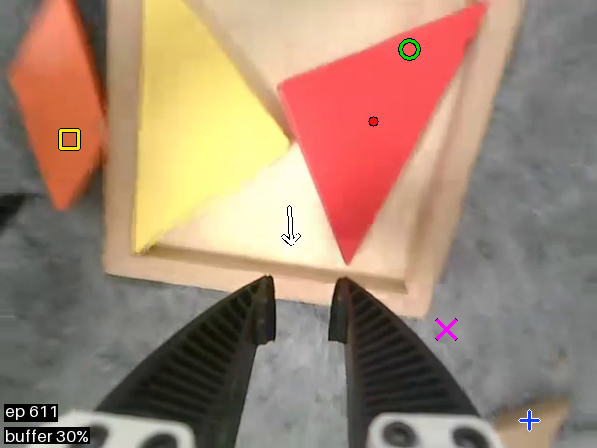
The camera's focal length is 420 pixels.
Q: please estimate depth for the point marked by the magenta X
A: 17.5 cm
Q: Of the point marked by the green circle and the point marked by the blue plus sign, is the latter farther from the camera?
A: yes
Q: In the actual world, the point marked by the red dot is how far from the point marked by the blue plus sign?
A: 14.4 cm
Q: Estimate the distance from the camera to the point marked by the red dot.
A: 14.1 cm
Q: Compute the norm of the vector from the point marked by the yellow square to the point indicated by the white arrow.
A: 8.3 cm
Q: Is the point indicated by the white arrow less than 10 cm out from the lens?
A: no
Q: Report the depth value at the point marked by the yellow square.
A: 14.0 cm
